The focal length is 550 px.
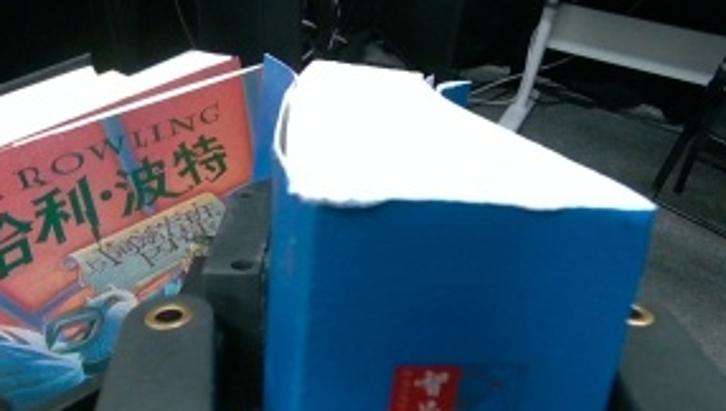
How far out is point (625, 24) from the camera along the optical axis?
1.670m

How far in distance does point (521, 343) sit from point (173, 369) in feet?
0.125

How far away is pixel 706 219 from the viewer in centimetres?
157.1

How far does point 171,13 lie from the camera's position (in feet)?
5.269

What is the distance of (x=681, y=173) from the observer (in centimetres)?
159.6

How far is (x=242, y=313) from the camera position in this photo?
0.077m

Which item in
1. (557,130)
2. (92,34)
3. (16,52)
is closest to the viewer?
(16,52)

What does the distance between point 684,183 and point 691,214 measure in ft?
0.293

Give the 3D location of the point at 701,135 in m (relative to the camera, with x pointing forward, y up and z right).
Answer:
(1.190, 0.146, 0.698)

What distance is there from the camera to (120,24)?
1.447m

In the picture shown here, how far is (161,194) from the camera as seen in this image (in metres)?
0.240

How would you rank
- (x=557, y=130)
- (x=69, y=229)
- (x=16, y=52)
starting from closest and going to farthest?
1. (x=69, y=229)
2. (x=16, y=52)
3. (x=557, y=130)

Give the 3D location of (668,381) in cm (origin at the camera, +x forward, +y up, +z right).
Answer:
(6.5, -2.0, 3.4)

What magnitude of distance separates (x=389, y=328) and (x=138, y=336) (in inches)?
1.26

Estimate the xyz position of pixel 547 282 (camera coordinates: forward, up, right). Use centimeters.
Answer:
(5.8, -0.8, 1.9)

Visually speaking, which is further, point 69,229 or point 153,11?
point 153,11

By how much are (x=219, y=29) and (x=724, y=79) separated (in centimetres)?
133.0

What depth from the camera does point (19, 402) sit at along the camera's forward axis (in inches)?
8.52

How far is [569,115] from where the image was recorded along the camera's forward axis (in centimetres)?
195.0

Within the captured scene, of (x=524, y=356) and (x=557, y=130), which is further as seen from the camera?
(x=557, y=130)

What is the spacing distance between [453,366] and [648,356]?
0.088ft

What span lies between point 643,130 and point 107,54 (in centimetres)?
171.6

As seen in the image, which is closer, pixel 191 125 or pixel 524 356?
pixel 524 356
